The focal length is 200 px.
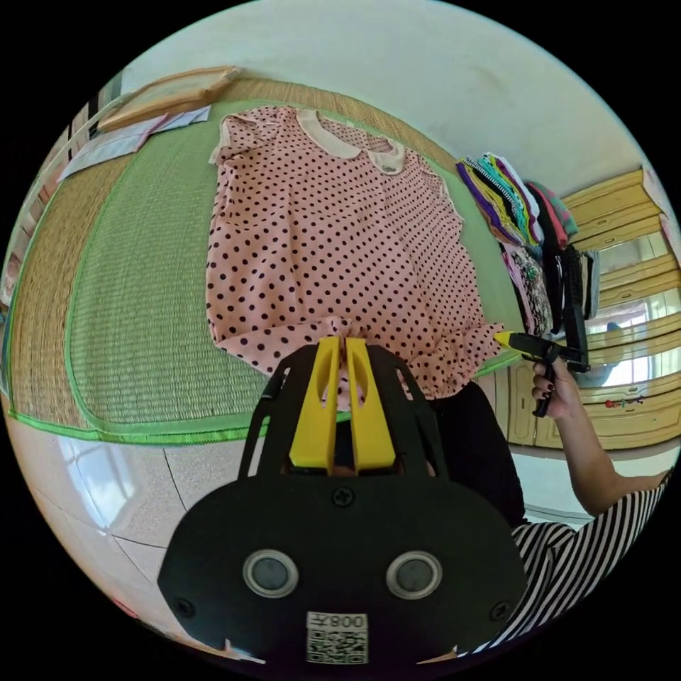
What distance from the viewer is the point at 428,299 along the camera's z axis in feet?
1.350

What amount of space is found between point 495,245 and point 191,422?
1.302 metres

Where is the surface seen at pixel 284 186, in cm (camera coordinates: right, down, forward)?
(-11.3, -31.1, 30.1)

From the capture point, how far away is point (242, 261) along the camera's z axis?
253 millimetres

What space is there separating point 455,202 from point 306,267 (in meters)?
0.789

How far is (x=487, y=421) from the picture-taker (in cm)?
39.9

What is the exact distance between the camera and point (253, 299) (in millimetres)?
250

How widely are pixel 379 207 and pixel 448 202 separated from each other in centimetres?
41.3

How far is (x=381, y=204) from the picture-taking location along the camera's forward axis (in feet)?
1.314

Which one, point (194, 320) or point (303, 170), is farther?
point (303, 170)

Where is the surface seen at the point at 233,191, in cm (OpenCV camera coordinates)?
(-18.1, -25.7, 23.7)

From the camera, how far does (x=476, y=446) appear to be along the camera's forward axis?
358mm

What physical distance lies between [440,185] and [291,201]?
68.3 centimetres

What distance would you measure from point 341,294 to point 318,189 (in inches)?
9.61

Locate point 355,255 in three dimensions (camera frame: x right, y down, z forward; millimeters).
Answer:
(23, -171, 346)

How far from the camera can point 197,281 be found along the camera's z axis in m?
0.231

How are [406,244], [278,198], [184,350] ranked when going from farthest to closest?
[406,244], [278,198], [184,350]

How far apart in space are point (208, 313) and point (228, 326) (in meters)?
0.033

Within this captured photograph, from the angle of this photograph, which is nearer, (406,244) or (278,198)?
(278,198)

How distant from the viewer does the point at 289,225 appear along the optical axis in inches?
11.21

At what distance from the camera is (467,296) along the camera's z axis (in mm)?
488

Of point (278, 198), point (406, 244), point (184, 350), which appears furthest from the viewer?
point (406, 244)

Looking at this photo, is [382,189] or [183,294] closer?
[183,294]
